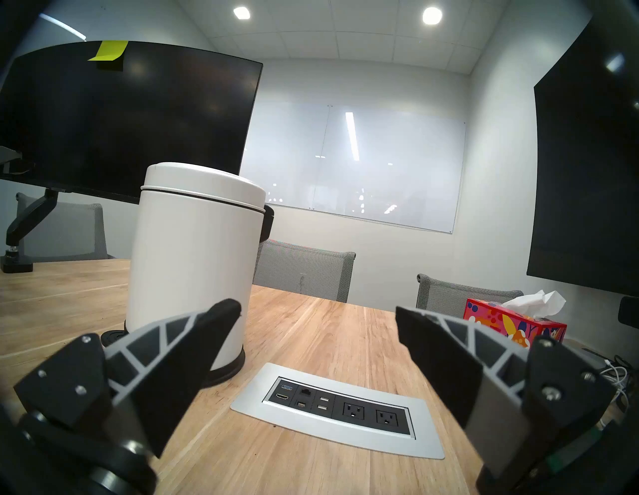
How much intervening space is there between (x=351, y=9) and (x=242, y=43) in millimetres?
1395

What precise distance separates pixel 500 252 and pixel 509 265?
6.13 inches

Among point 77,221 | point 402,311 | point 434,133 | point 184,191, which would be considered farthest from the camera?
point 434,133

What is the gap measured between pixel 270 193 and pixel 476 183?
80.67 inches

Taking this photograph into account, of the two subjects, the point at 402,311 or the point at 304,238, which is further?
the point at 304,238

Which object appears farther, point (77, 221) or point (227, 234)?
point (77, 221)

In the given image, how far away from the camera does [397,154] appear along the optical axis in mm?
2491

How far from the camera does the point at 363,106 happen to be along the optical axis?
2.57m

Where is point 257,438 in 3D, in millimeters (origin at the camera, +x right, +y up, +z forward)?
(-59, -198, 218)

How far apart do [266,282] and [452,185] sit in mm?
2232

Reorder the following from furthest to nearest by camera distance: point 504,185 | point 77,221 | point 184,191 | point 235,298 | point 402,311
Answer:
point 504,185
point 77,221
point 235,298
point 184,191
point 402,311

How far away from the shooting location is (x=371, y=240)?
2.51m

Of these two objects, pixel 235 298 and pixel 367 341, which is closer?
pixel 235 298

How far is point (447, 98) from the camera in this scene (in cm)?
241.0

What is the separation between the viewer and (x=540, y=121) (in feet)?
3.03

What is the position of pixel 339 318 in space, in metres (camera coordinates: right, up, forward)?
(0.067, -0.213, 0.670)

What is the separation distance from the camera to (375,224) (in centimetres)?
251.1

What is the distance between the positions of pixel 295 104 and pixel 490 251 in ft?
8.15

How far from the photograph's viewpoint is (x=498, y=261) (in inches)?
58.11

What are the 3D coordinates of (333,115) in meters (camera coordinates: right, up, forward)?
(0.197, 1.409, 2.626)

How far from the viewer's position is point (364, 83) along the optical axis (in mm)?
2576

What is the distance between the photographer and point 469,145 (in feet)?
7.38

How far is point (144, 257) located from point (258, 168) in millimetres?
2674
